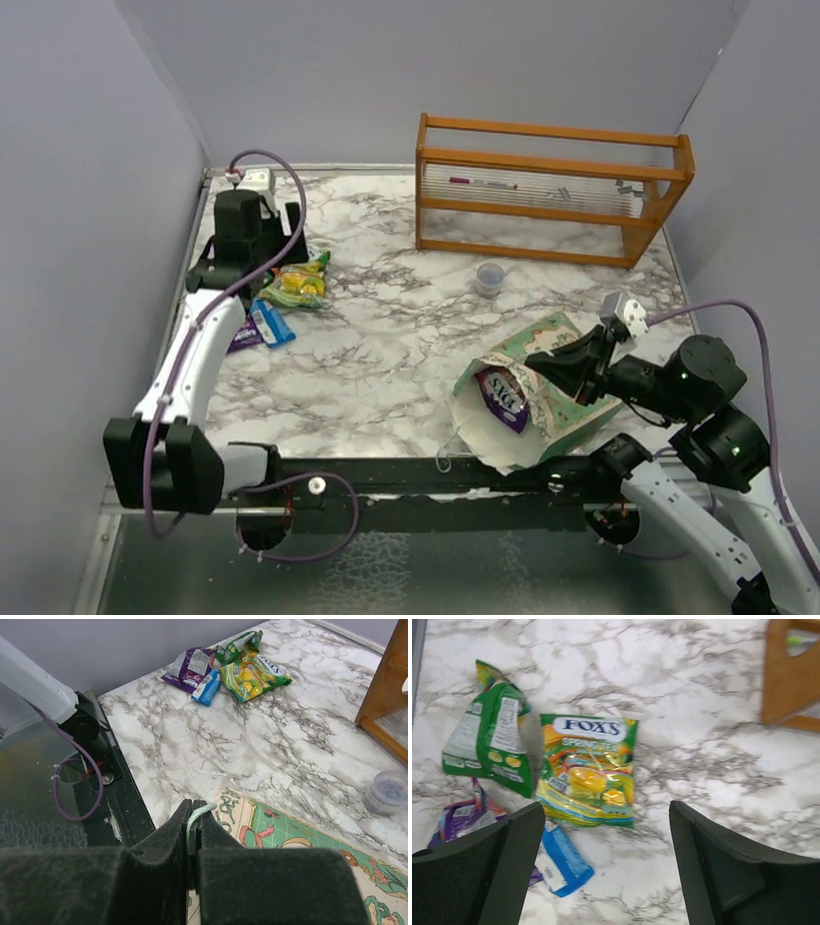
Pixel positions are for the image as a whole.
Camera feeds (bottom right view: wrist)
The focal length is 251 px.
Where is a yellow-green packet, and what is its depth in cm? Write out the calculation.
Pixel: (587, 769)
Opposite edges: (584, 826), (589, 716)
Apparent size = sqrt((589 - 584)**2 + (826 - 716)**2) = 110 px
True size ~ 14.6 cm
Depth = focal length * true size / apparent size = 251 * 14.6 / 110 = 33.3 cm
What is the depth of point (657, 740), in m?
0.37
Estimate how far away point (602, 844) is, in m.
0.34
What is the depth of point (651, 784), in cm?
36.2
